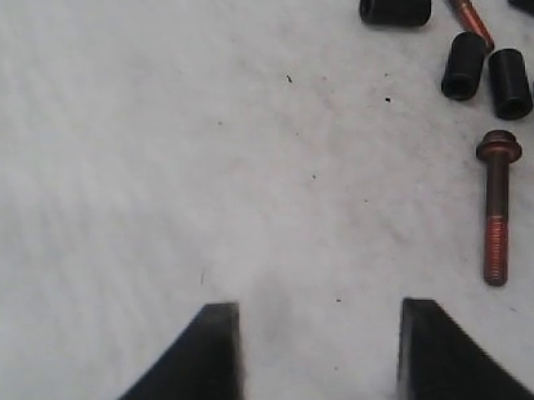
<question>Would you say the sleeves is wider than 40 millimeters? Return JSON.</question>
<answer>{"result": false}</answer>
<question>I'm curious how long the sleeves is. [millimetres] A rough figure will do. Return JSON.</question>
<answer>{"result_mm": 37}</answer>
